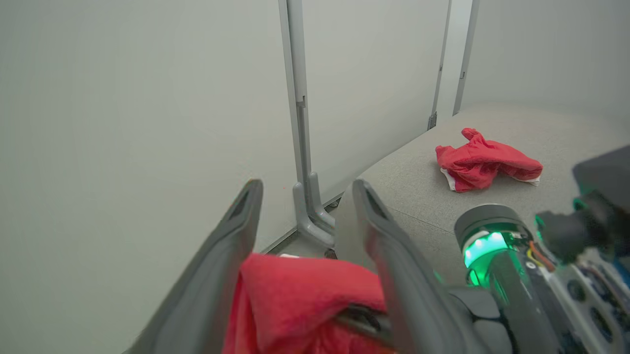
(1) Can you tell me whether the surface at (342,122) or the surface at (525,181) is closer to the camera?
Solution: The surface at (525,181)
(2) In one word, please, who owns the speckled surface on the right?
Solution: Unknown
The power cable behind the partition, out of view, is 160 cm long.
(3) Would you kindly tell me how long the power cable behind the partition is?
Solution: The power cable behind the partition is 160 cm long.
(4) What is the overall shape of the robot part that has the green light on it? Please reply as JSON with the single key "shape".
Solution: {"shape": "cylinder"}
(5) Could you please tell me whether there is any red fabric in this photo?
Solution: Yes, there is.
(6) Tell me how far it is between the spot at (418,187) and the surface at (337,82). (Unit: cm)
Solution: 45.6 cm
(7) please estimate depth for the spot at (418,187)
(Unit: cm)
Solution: 49.7 cm
